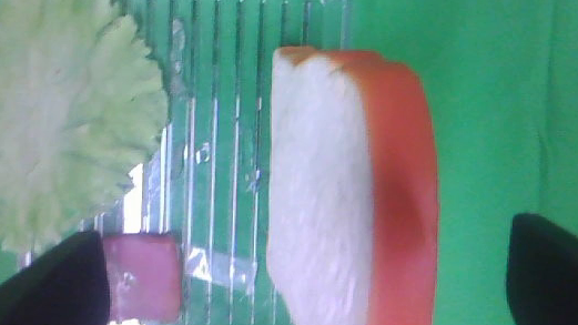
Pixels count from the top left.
With the origin at the lettuce at pixel (57, 98) and x increasing to the right in the image, is the slice at pixel (352, 240)'s x coordinate positive or negative?
positive

Would a line sliding down from the top of the photo reach the lettuce at pixel (57, 98) before the slice at pixel (352, 240)?
yes

Would someone who claims the lettuce at pixel (57, 98) lies right of the image centre be mistaken?
yes

If the robot collected items in top-down order as shown in the photo, which of the lettuce at pixel (57, 98) or the slice at pixel (352, 240) would be collected later?
the slice

